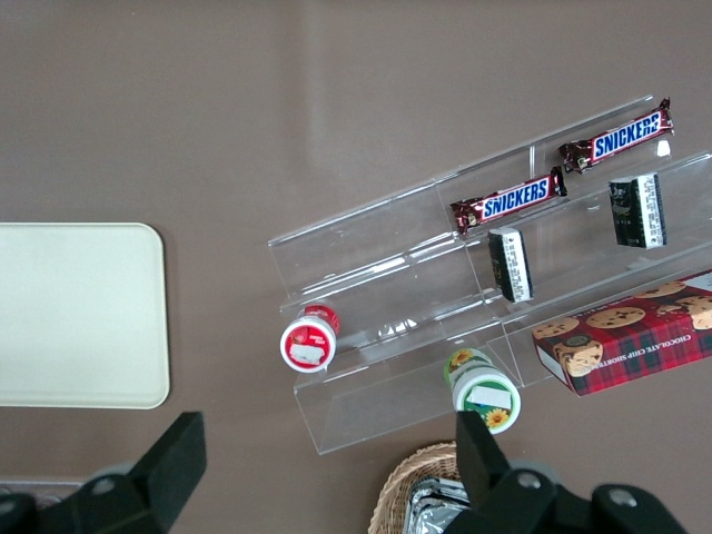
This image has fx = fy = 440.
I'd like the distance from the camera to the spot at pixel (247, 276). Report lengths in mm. 578 millimeters
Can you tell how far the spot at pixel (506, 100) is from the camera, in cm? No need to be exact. 54 centimeters
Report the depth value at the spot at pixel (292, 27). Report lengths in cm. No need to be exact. 54 centimeters
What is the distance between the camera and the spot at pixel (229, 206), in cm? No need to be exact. 57 centimeters
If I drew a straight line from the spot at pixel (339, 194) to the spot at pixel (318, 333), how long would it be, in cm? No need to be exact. 21 centimeters
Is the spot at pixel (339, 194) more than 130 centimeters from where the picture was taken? no
